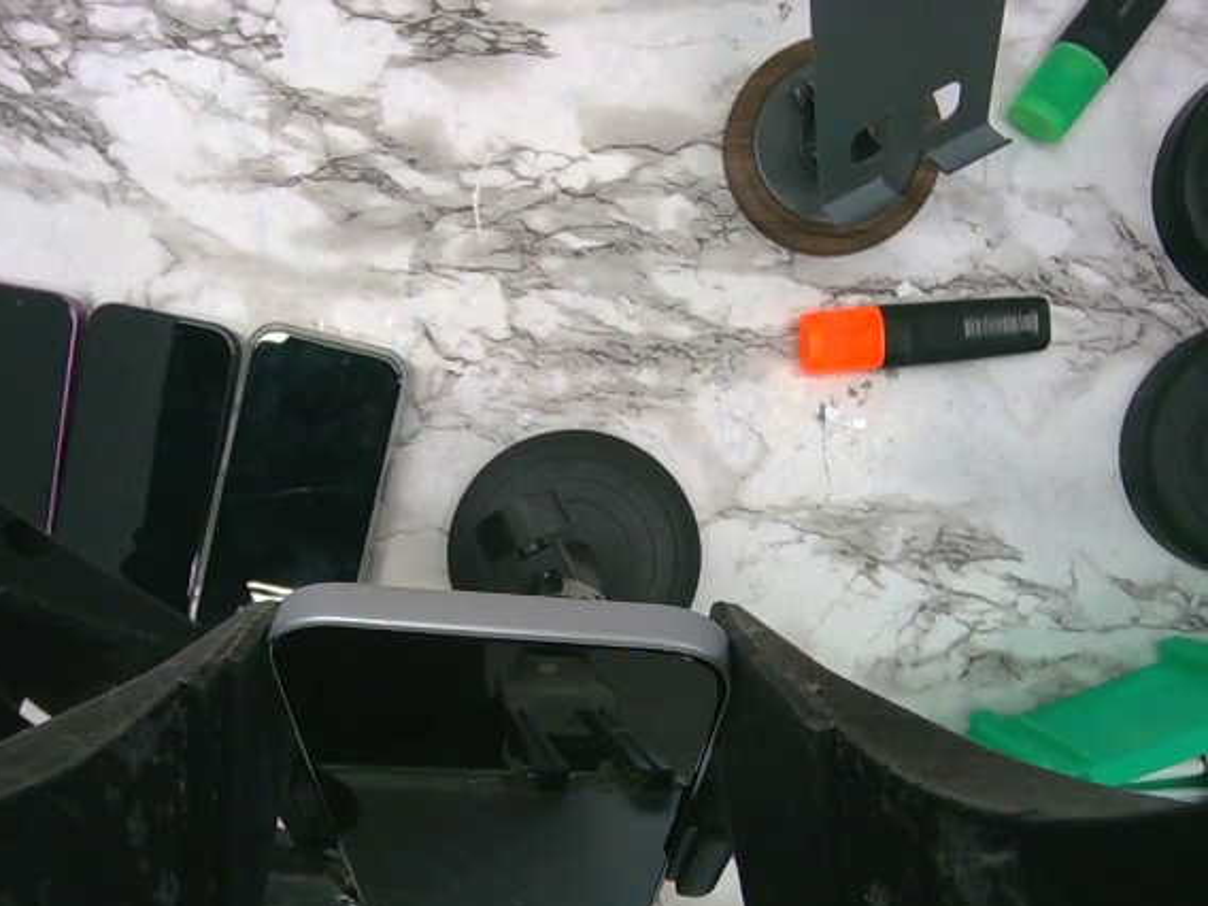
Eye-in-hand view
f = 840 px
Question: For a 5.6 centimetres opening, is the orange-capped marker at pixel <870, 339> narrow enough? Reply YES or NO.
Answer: YES

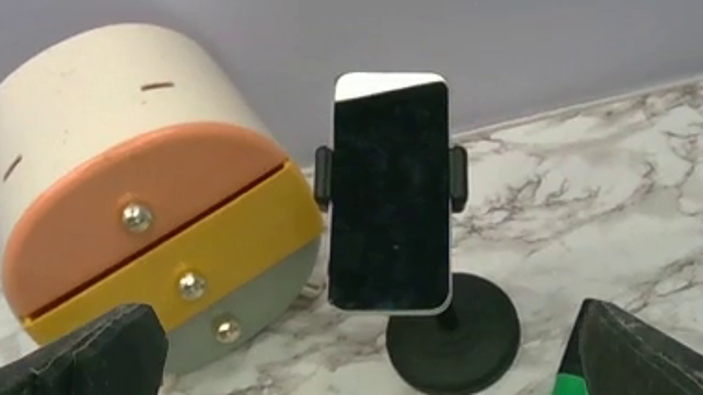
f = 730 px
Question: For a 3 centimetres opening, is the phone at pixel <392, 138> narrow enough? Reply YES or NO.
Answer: NO

